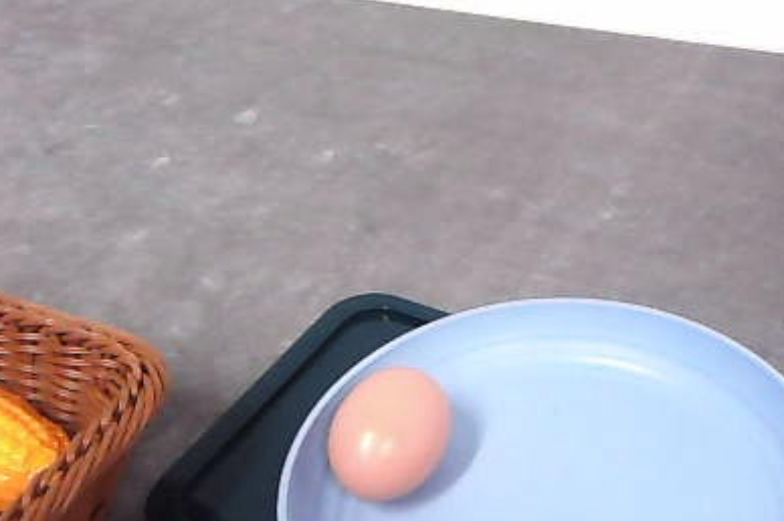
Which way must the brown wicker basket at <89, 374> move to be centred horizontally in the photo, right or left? Right
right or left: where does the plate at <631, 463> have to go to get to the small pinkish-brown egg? Left
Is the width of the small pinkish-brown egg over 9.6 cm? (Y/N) N
